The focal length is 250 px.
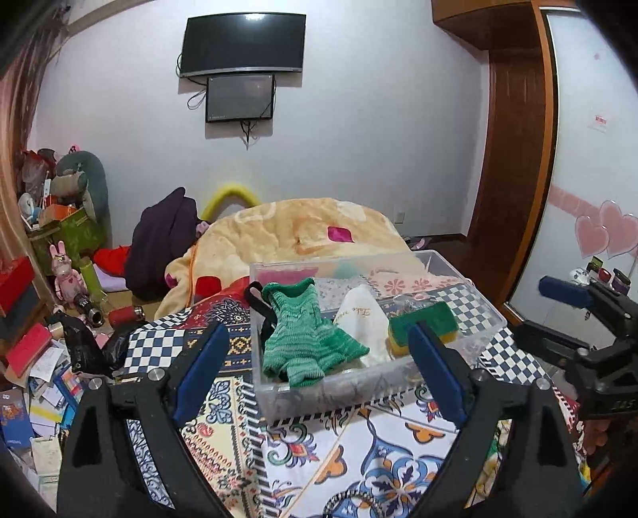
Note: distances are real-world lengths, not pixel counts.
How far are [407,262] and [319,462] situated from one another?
0.273 m

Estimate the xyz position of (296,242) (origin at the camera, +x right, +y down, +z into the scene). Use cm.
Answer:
(-7.1, -4.8, 76.3)

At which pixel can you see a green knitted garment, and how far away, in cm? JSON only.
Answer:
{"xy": [303, 339], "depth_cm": 17.1}

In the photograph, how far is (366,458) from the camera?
0.515 ft

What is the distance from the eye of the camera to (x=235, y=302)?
42.3 cm

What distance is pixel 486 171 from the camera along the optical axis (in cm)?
179.2

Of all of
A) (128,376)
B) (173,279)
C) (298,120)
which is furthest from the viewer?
(298,120)

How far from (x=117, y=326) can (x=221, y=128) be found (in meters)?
1.214

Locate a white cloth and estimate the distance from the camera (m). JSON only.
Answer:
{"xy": [363, 319], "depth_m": 0.241}

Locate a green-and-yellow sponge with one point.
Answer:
(430, 319)

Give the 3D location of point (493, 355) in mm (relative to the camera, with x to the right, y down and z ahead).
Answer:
(233, 132, 248)

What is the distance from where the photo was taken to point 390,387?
0.646 ft

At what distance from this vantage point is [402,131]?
5.125 ft

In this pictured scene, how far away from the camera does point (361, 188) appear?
1.704 meters

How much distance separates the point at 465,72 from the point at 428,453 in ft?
8.206

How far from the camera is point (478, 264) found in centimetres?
188.3

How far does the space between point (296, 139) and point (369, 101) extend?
1.869 feet

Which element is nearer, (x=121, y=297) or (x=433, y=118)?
(x=121, y=297)

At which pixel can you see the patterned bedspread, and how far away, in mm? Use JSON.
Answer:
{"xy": [359, 458], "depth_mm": 157}

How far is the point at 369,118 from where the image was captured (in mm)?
1456

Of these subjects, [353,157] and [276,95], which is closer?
[276,95]

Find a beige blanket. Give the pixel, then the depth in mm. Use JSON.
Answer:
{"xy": [299, 235], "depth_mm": 777}

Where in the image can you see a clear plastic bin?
(359, 383)
